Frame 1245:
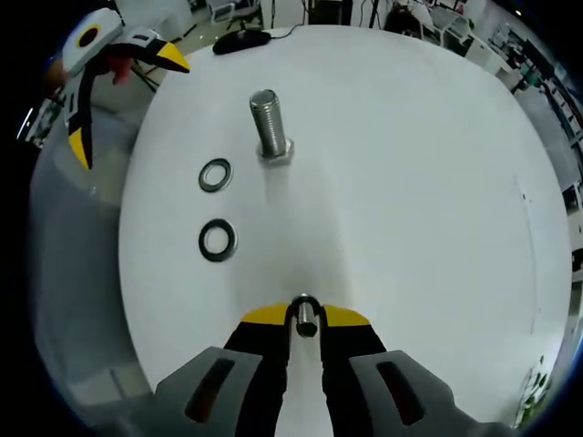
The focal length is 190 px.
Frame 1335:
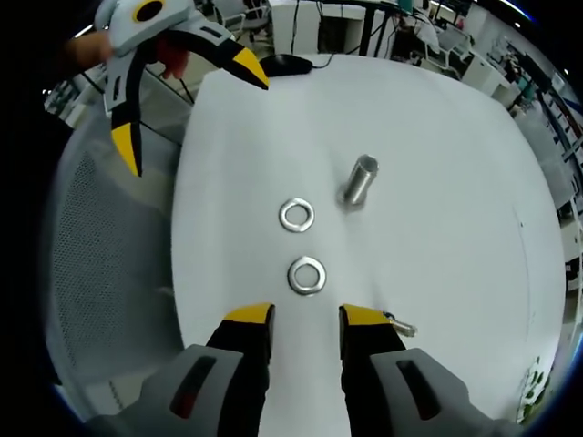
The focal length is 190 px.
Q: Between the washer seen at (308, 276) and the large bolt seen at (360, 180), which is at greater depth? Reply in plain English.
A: The washer is the farther one.
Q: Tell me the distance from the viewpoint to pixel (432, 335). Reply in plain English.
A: Estimated at 149 mm.
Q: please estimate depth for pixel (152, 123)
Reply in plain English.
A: Looks like 498 mm.
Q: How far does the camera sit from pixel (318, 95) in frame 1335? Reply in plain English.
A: Depth: 261 mm.
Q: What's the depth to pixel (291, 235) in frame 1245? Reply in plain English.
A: It's about 148 mm away.
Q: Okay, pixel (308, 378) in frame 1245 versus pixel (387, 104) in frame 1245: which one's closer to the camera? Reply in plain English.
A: Pixel (308, 378) in frame 1245 is the nearer one.
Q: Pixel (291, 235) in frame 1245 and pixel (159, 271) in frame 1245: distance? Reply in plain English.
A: Somewhere around 132 mm.
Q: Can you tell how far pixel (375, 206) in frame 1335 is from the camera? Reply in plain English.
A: Approximately 198 mm.
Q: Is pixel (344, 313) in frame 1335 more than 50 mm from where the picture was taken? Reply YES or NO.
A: YES.
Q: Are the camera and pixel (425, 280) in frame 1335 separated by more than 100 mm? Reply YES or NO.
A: YES.
